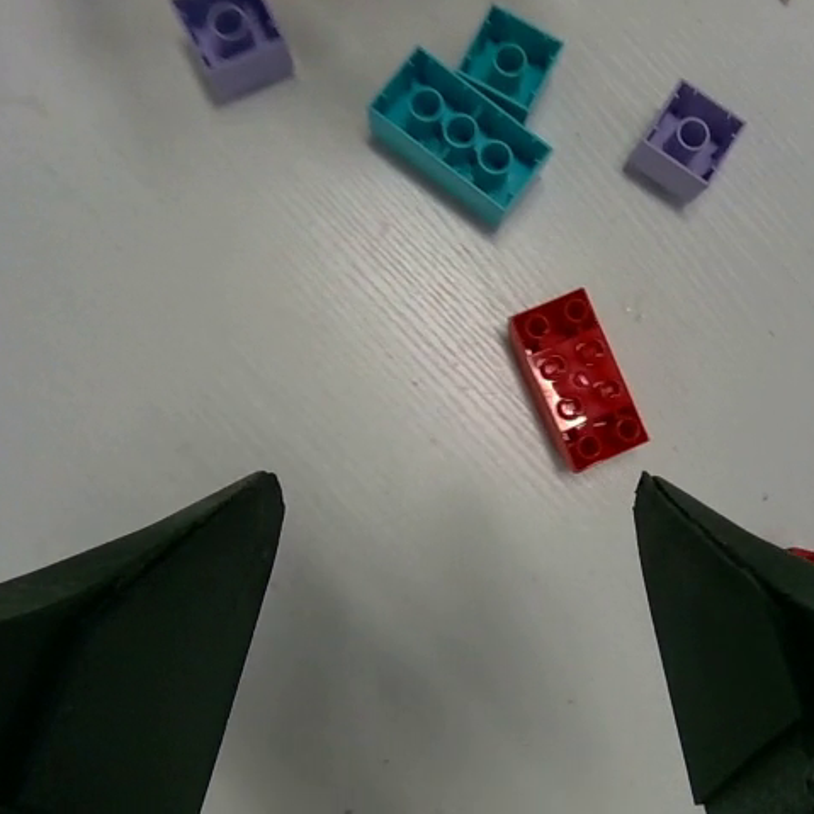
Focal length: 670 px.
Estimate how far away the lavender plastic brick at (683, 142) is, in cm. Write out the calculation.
Real size ≈ 3.2 cm
Endpoints: (655, 124), (720, 167)
Size in pixels = √((720 - 655)² + (167 - 124)²) = 78 px
Depth = focal length × real size / size in pixels = 670 × 3.2 / 78 = 27.5 cm
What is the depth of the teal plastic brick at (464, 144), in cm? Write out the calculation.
Real size ≈ 6.4 cm
Endpoints: (388, 85), (524, 190)
Size in pixels = √((524 - 388)² + (190 - 85)²) = 172 px
Depth = focal length × real size / size in pixels = 670 × 6.4 / 172 = 24.9 cm
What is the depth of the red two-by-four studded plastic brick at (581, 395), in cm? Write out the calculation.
Real size ≈ 6.2 cm
Endpoints: (542, 304), (608, 457)
Size in pixels = √((608 - 542)² + (457 - 304)²) = 167 px
Depth = focal length × real size / size in pixels = 670 × 6.2 / 167 = 24.9 cm
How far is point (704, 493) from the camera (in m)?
0.272
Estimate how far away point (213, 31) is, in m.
0.239
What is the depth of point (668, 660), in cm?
12.5
